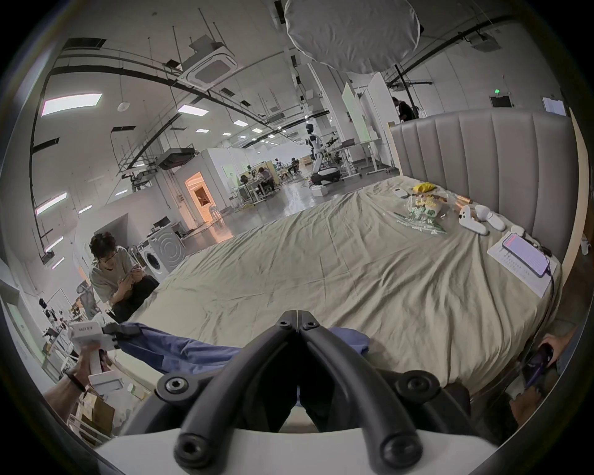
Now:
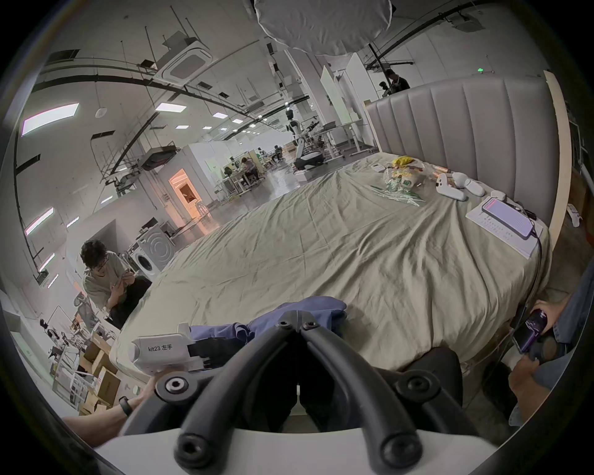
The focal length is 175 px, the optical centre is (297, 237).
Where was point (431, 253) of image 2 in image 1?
[453, 290]
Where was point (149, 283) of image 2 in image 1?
[156, 284]
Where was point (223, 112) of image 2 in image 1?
[244, 120]
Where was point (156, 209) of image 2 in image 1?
[169, 208]
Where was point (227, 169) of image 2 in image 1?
[244, 177]
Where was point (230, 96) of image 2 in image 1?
[252, 105]
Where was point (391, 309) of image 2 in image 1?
[412, 345]
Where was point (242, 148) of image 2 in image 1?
[259, 157]
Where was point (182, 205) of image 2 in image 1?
[196, 208]
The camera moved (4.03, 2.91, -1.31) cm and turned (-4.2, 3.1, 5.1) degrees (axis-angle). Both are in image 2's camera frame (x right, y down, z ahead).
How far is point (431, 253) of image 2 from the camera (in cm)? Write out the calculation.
In image 1: (453, 290)
Lens distortion: too large to triangulate
Depth ≈ 30.4 cm
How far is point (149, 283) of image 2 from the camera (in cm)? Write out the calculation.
In image 1: (156, 284)
Lens distortion: too large to triangulate
Depth ≈ 109.6 cm
